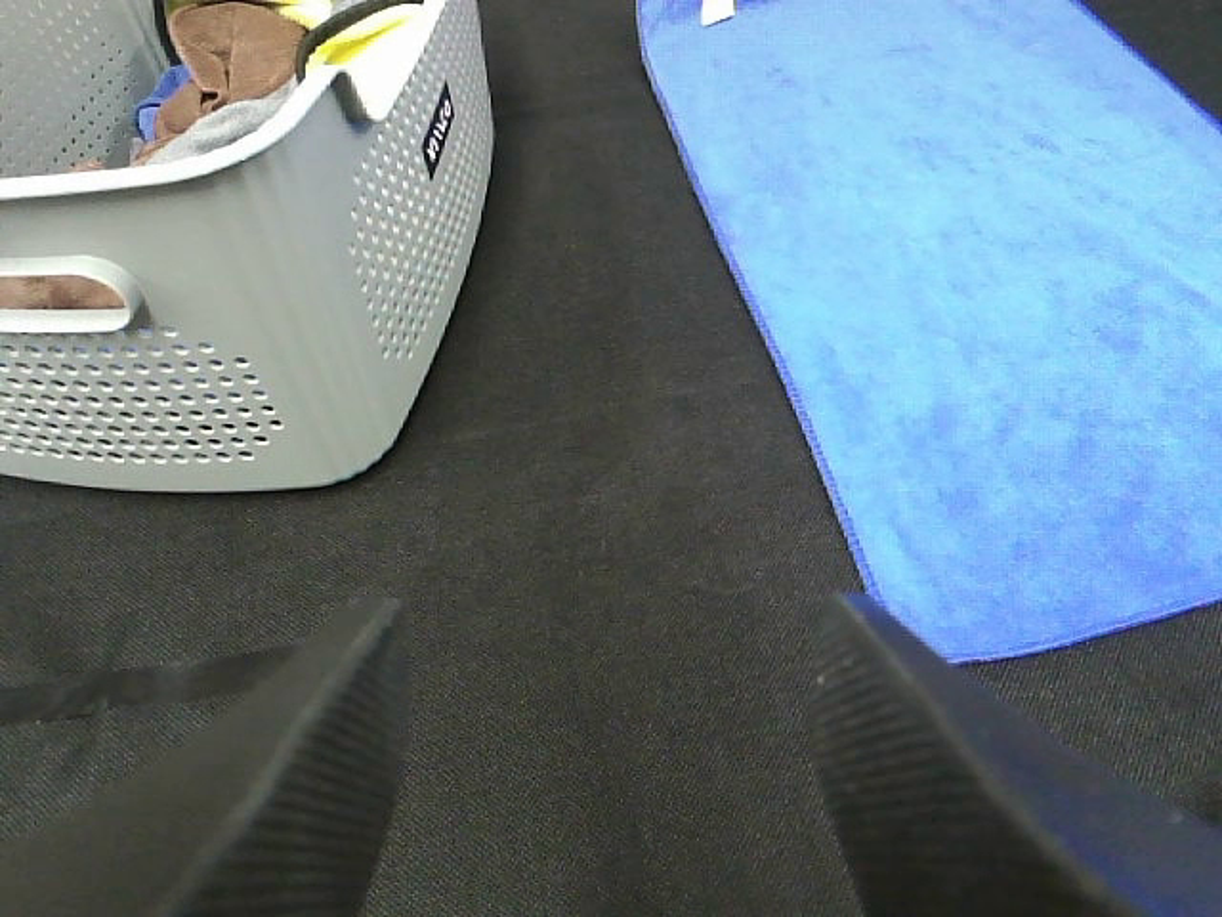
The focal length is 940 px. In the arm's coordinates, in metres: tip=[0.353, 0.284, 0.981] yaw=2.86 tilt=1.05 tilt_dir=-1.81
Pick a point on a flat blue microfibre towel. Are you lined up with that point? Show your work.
Flat blue microfibre towel: pixel (993, 325)
Spot straight below the gripper: below the image
Error right in the image ≈ 0.194 m
Error up in the image ≈ 0.303 m
Image right, in the arm's axes = (cos(yaw), sin(yaw)) = (cos(2.86), sin(2.86)) = (-0.961, 0.278)
Image up, in the arm's axes = (-sin(yaw), cos(yaw)) = (-0.278, -0.961)
Move = error right × image right + error up × image up = 0.194 × (-0.961, 0.278) + 0.303 × (-0.278, -0.961) = (-0.271, -0.237) m
New position = tip + move = (0.353, 0.284) + (-0.271, -0.237) = (0.082, 0.047) m
Length of the move = √((-0.271)² + (-0.237)²) = 0.360 m
Lined up (within 0.02 m)? 0.360 ≥ 0.02, so no
